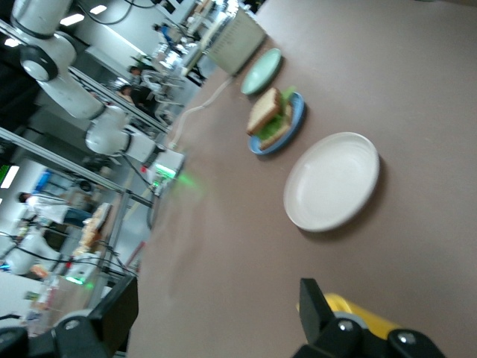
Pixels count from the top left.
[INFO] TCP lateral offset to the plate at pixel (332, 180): 18.7 cm right
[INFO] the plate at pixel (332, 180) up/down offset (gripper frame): 1.5 cm up
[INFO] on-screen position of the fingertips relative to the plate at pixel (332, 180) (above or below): below
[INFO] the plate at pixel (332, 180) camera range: 54.2 cm
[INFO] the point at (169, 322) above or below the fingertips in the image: below
